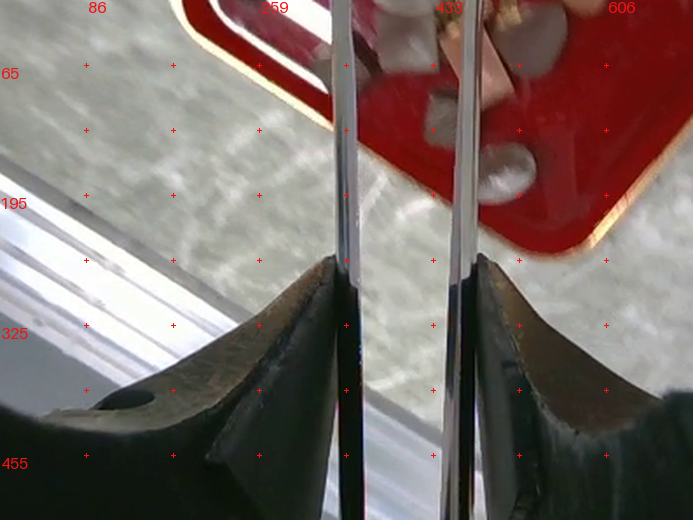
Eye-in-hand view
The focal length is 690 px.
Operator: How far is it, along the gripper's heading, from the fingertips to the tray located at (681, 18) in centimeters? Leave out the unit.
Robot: 17.8
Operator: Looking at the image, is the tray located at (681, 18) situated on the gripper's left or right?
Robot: right
